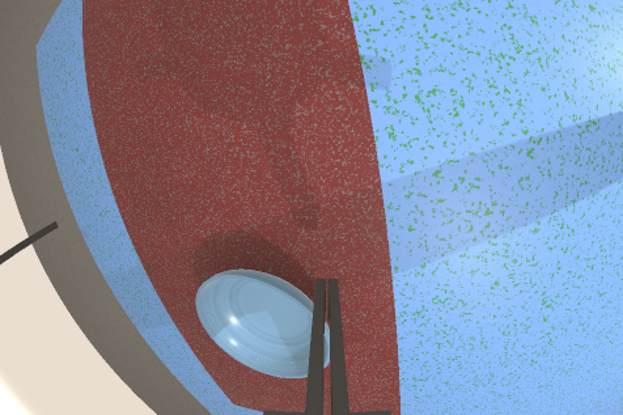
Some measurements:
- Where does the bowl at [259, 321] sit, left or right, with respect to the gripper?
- left
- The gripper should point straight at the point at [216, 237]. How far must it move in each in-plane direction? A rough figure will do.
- I'd say 10 centimeters left and 1 centimeter up.
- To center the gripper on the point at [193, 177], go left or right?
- Easy: left.
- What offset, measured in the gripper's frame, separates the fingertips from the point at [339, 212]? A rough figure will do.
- Head 1 centimeter right, 4 centimeters up and 4 centimeters forward.
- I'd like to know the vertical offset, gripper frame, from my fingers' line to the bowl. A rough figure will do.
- Moving 8 centimeters down aligns it.
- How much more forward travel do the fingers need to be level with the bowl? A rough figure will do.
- 8 centimeters more.
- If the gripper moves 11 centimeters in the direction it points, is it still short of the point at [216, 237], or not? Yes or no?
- no
